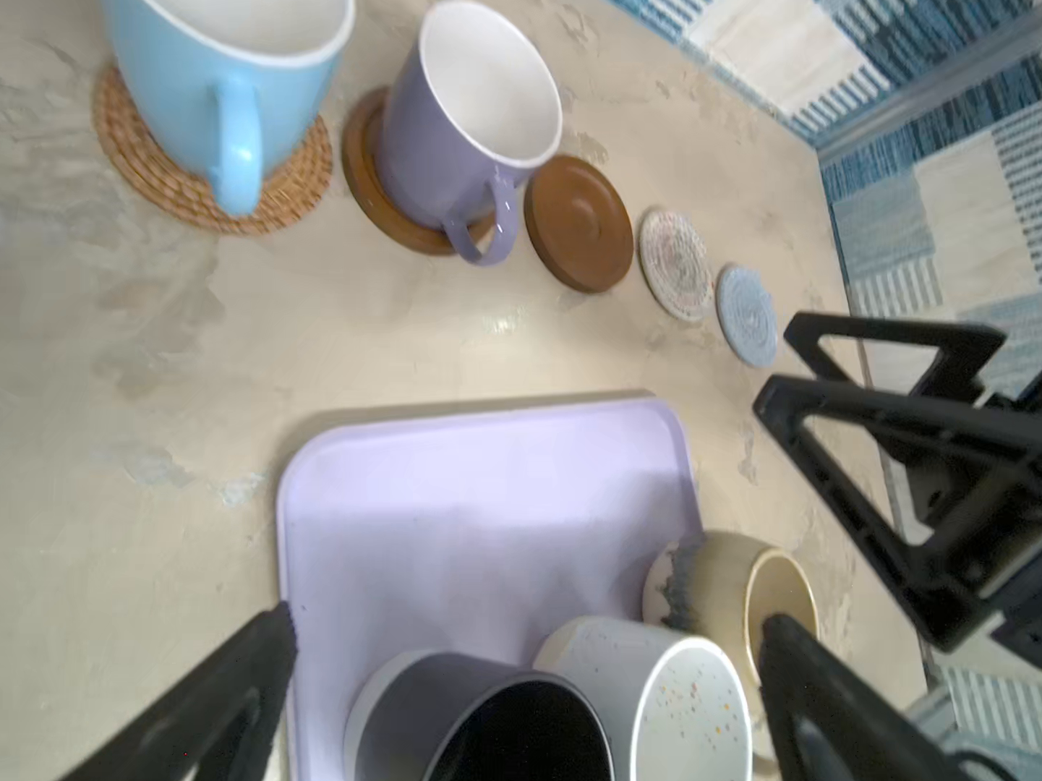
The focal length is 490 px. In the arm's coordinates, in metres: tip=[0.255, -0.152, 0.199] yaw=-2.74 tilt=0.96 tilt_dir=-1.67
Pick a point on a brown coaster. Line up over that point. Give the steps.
Brown coaster: at (293, 188)
Going straight down, the gripper lands at: (305, 589)
Gap right in the picture: about -0.035 m
Gap up in the picture: about 0.195 m
Picture right, in the arm's axes = (cos(yaw), sin(yaw)) = (cos(-2.74), sin(-2.74)) = (-0.920, -0.391)
Picture up, in the arm's axes = (-sin(yaw), cos(yaw)) = (0.391, -0.920)
Move = gap right * picture right + gap up * picture up = -0.035 * (-0.920, -0.391) + 0.195 * (0.391, -0.920) = (0.108, -0.166) m
New position = tip + move = (0.255, -0.152) + (0.108, -0.166) = (0.363, -0.318) m
Length of the move = sqrt(0.108^2 + (-0.166)^2) = 0.198 m
Lined up before the move (within 0.02 m)? 0.198 >= 0.02, so no
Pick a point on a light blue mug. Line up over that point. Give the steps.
Light blue mug: at (207, 67)
Going straight down, the gripper lands at: (305, 589)
Gap right in the picture: about -0.076 m
Gap up in the picture: about 0.163 m
Picture right, in the arm's axes = (cos(yaw), sin(yaw)) = (cos(-2.74), sin(-2.74)) = (-0.920, -0.391)
Picture up, in the arm's axes = (-sin(yaw), cos(yaw)) = (0.391, -0.920)
Move = gap right * picture right + gap up * picture up = -0.076 * (-0.920, -0.391) + 0.163 * (0.391, -0.920) = (0.134, -0.120) m
New position = tip + move = (0.255, -0.152) + (0.134, -0.120) = (0.389, -0.272) m
Length of the move = sqrt(0.134^2 + (-0.120)^2) = 0.180 m
Lined up before the move (within 0.02 m)? 0.180 >= 0.02, so no
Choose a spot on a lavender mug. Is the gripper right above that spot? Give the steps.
Lavender mug: at (496, 88)
Going straight down, the gripper lands at: (305, 589)
Gap right in the picture: about 0.056 m
Gap up in the picture: about 0.261 m
Picture right, in the arm's axes = (cos(yaw), sin(yaw)) = (cos(-2.74), sin(-2.74)) = (-0.920, -0.391)
Picture up, in the arm's axes = (-sin(yaw), cos(yaw)) = (0.391, -0.920)
Move = gap right * picture right + gap up * picture up = 0.056 * (-0.920, -0.391) + 0.261 * (0.391, -0.920) = (0.051, -0.262) m
New position = tip + move = (0.255, -0.152) + (0.051, -0.262) = (0.306, -0.414) m
Length of the move = sqrt(0.051^2 + (-0.262)^2) = 0.267 m
Lined up (within 0.02 m)? 0.267 >= 0.02, so no
